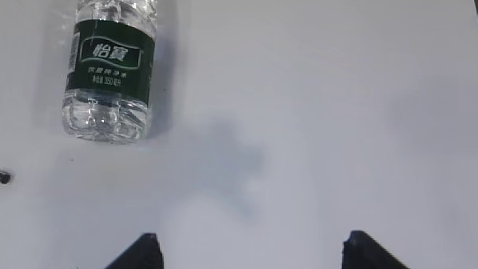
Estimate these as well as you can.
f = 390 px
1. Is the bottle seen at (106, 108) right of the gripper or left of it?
Left.
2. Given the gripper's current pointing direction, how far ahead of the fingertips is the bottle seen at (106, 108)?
~0.183 m.
